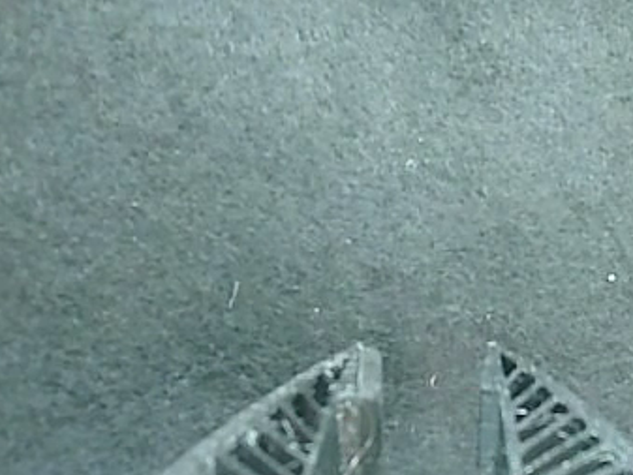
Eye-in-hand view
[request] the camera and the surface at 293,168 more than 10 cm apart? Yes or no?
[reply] yes
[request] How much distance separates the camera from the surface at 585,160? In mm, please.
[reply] approx. 146 mm
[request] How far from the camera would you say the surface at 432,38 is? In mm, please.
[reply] approx. 150 mm
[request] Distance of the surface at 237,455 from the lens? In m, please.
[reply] approx. 0.110 m
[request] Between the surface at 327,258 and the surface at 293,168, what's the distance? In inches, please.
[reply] approx. 0.6 in
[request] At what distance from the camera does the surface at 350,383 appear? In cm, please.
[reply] approx. 12.4 cm
